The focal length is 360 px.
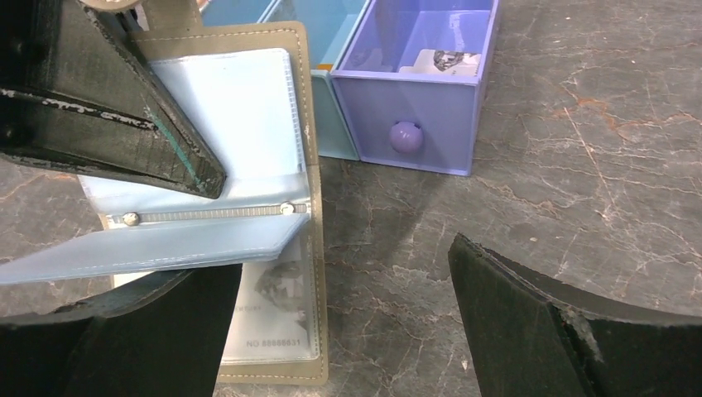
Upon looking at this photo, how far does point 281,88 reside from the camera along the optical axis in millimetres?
139

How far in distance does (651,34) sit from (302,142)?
0.26m

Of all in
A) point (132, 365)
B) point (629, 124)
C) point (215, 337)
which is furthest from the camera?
point (629, 124)

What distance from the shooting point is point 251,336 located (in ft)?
0.55

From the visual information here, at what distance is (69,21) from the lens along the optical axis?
0.408 feet

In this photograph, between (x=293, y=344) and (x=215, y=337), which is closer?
(x=215, y=337)

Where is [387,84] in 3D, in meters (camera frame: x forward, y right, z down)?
(0.179, 0.019, -0.057)

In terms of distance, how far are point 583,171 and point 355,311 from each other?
15.2 centimetres

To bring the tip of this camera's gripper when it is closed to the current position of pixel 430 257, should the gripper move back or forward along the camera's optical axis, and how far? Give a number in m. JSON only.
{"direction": "forward", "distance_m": 0.053}

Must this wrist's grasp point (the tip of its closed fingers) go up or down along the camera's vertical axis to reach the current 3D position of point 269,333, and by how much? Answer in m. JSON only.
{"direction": "down", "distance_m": 0.046}

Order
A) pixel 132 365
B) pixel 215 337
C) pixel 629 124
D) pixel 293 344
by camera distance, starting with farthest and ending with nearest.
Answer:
pixel 629 124 > pixel 293 344 > pixel 215 337 > pixel 132 365

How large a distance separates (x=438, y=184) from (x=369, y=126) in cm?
5.7

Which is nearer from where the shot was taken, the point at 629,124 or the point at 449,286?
the point at 449,286

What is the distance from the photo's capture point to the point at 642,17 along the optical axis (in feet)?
0.82

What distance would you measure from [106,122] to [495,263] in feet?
0.48

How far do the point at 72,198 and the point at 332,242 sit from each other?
25.9 cm

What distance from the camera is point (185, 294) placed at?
3.77 inches

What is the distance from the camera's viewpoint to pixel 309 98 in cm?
14.6

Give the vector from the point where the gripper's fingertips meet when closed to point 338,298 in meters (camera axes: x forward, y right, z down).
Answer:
(0.055, -0.004, 0.040)

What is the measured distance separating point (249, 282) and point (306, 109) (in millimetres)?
81

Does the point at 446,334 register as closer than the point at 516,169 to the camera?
Yes

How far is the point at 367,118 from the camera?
20.8 cm

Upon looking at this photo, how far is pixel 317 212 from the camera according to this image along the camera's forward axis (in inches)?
6.32

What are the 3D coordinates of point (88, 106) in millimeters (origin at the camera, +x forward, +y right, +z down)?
(131, -96, -34)

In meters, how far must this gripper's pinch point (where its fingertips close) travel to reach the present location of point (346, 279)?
0.07

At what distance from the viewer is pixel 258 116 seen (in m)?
0.14

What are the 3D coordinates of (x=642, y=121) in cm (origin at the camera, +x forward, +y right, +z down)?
(20.9, 17.3, -4.6)
